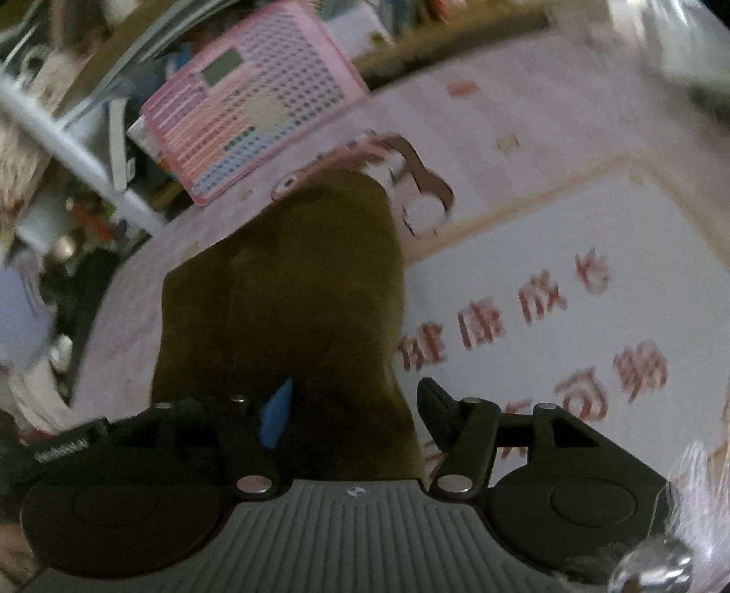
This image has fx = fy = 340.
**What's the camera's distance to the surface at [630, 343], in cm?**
Roughly 12.9 centimeters

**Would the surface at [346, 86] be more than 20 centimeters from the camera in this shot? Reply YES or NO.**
YES

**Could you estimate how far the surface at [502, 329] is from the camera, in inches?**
Roughly 6.8 inches

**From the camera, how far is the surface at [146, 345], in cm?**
Roughly 37.0 centimeters

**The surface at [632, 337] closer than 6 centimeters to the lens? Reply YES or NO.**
NO

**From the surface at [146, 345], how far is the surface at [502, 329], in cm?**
Roughly 39.4 centimeters

